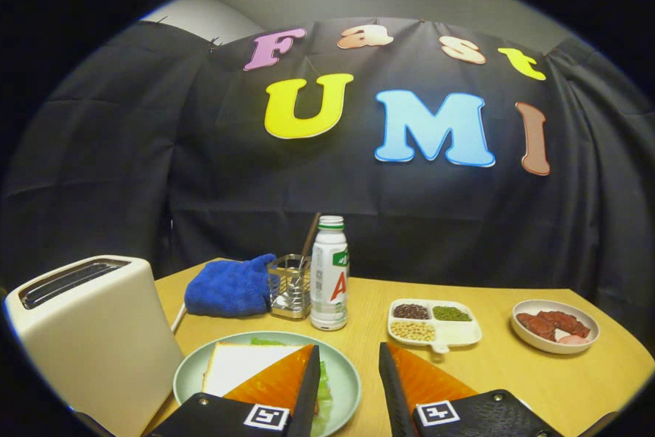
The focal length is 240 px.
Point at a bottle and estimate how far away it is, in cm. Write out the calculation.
Pixel: (329, 272)
Edge pixels: (310, 272), (348, 273)
Apparent size = √((348 - 310)² + (273 - 272)²) = 38 px
Physical size ≈ 5.8 cm
Depth = focal length · physical size / apparent size = 240 · 5.8 / 38 = 36.6 cm
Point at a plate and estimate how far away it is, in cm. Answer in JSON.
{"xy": [342, 389], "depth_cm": 21.9}
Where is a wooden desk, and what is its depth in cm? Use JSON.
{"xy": [518, 389], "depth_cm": 19.9}
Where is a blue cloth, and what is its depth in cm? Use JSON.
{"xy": [230, 286], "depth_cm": 40.1}
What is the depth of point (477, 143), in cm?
55.8
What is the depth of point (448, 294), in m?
0.54
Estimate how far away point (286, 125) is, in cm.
65.9
